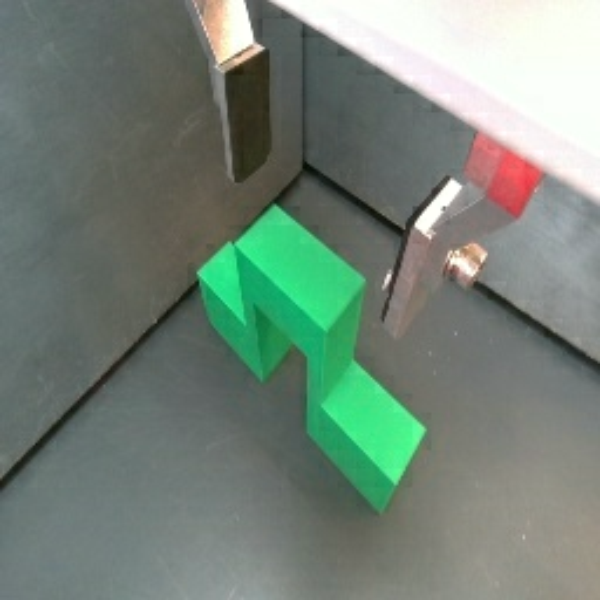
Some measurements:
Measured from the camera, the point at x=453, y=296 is 29.6 cm away.
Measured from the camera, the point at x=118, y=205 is 26.4 cm away.
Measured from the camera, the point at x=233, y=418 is 25.1 cm away.
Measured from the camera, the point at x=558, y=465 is 23.2 cm away.
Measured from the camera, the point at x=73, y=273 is 24.8 cm away.
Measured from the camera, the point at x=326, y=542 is 21.4 cm away.
